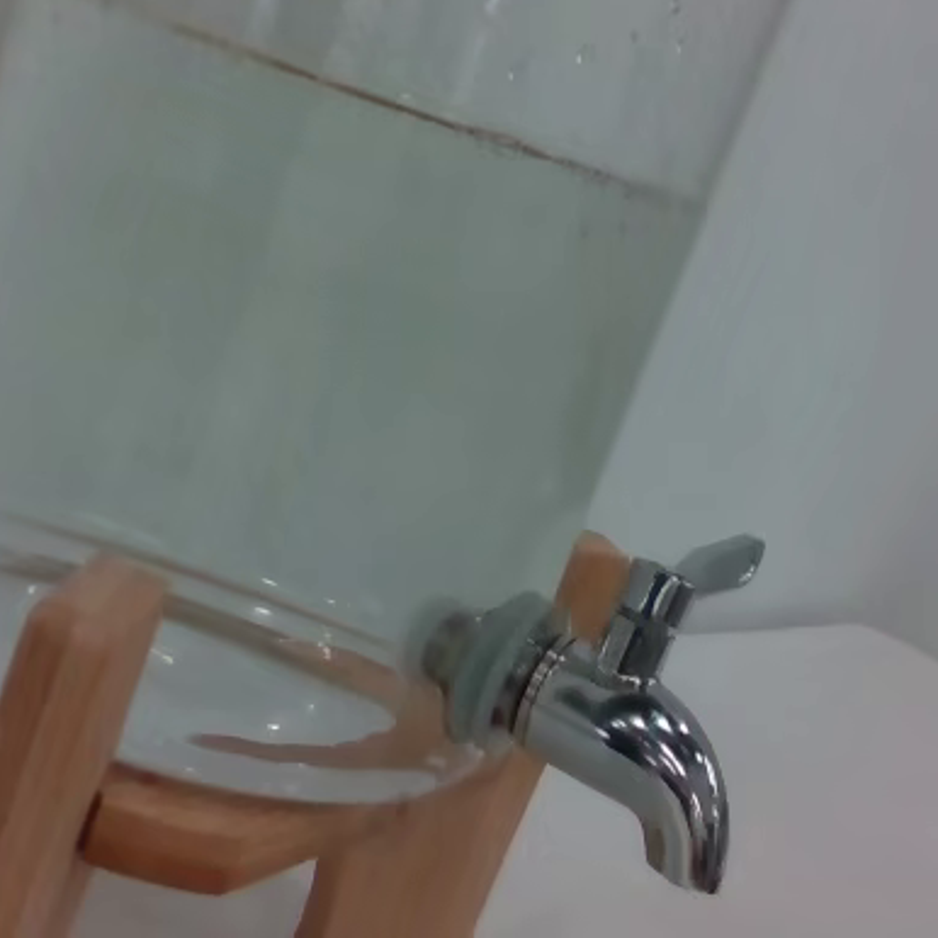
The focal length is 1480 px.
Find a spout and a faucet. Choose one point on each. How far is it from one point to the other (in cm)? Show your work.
Spout: at (635, 744), depth ≈ 26.6 cm
Faucet: at (586, 705), depth ≈ 27.1 cm
Offset across the image ≈ 1.0 cm
Depth offset = 27.1 - 26.6 = 0.5 cm
Straight-line distance = √(offset across the image² + depth offset²) = √(1.0² + 0.5²) = 1.1 cm
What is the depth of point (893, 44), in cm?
64.7
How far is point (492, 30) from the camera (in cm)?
25.6
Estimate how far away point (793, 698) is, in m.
0.717
